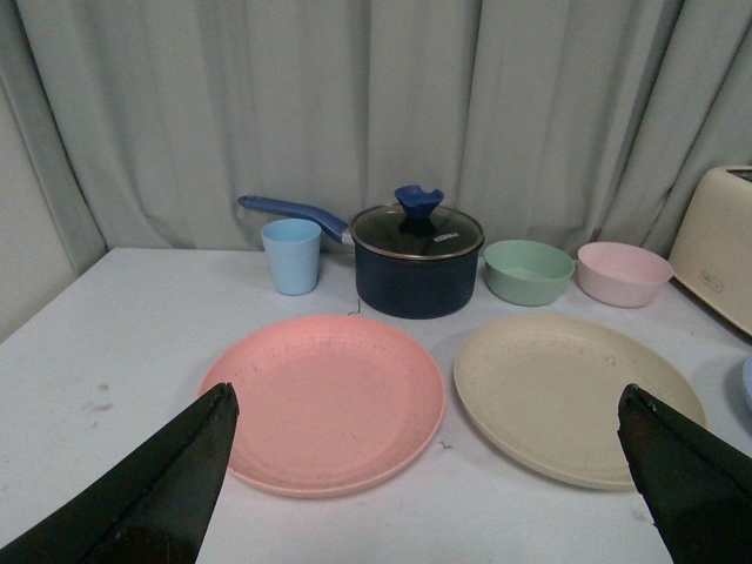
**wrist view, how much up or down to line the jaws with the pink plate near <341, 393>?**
10in down

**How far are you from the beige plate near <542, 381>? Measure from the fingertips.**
approximately 16in

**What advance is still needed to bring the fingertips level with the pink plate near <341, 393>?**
approximately 11in

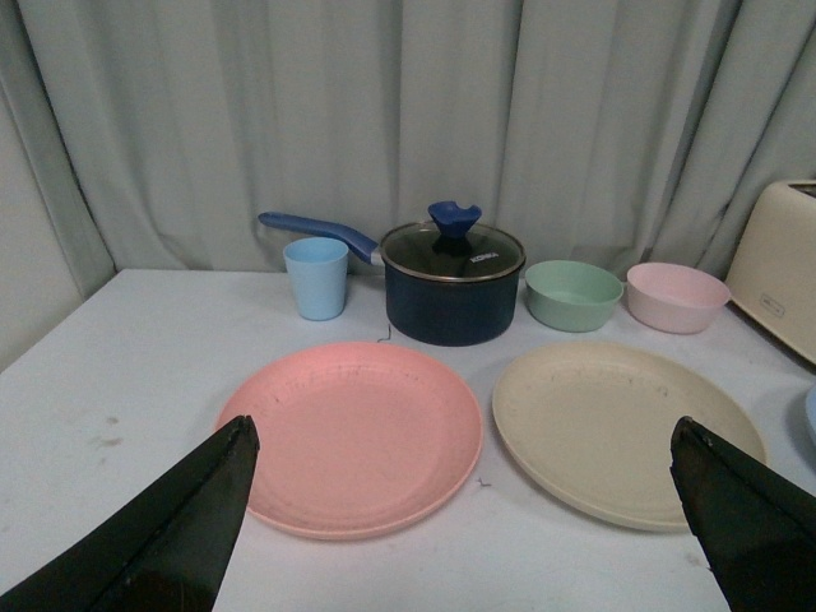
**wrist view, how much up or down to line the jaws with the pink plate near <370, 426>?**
10in down

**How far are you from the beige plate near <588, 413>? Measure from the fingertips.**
approximately 16in

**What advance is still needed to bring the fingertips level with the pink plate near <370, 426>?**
approximately 11in

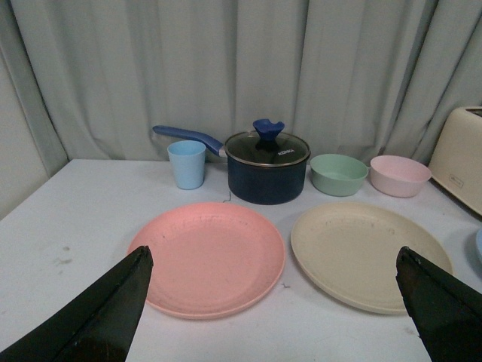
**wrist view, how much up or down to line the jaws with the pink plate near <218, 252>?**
10in down

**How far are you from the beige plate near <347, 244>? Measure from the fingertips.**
approximately 16in

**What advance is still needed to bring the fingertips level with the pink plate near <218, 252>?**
approximately 11in

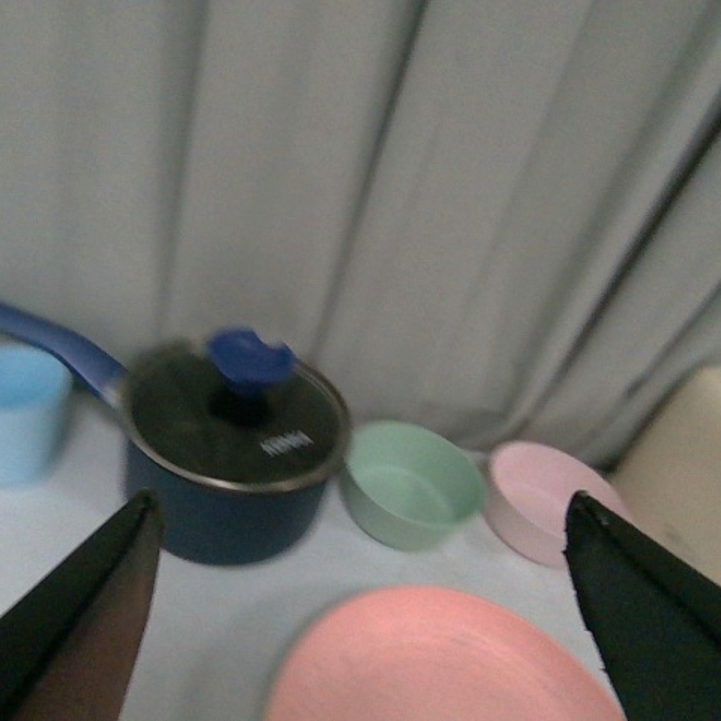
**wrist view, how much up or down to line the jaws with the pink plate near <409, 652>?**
11in down

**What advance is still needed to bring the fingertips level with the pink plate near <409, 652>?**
approximately 7in

